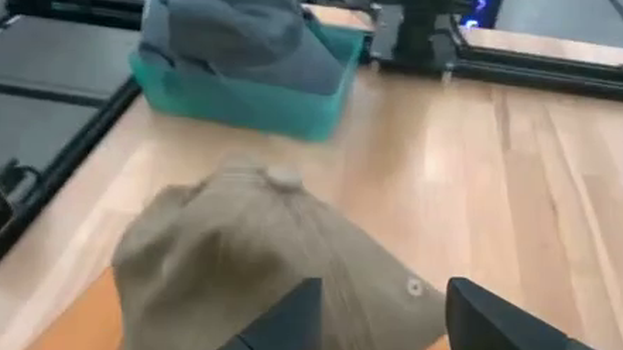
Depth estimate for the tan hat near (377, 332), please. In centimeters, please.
21.8 cm.
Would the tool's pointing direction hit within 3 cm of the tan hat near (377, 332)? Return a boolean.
False
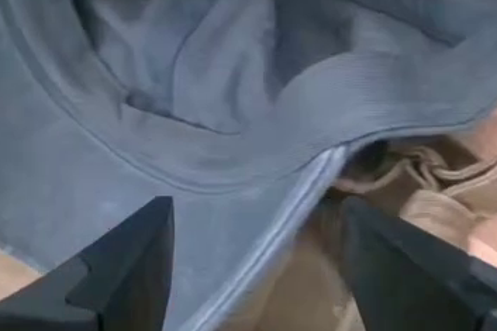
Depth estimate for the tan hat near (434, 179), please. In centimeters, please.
15.1 cm.
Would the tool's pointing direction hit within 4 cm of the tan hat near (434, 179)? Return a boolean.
False
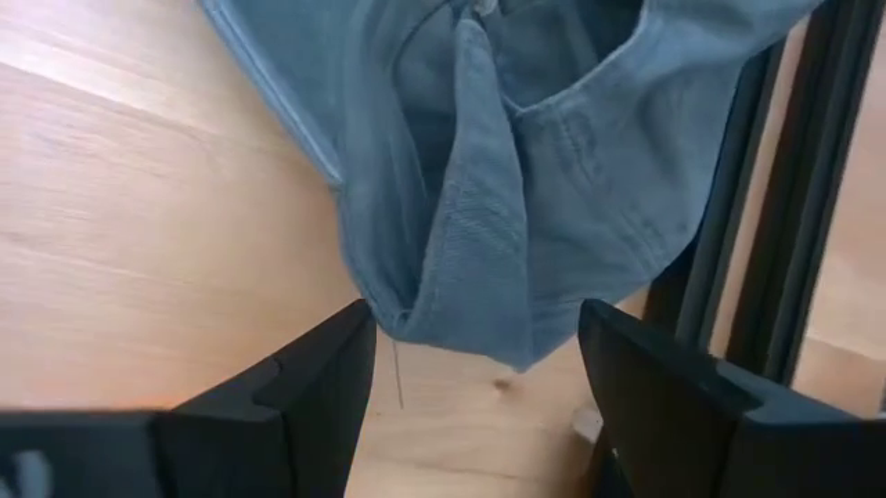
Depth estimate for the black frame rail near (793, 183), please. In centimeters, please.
22.4 cm.
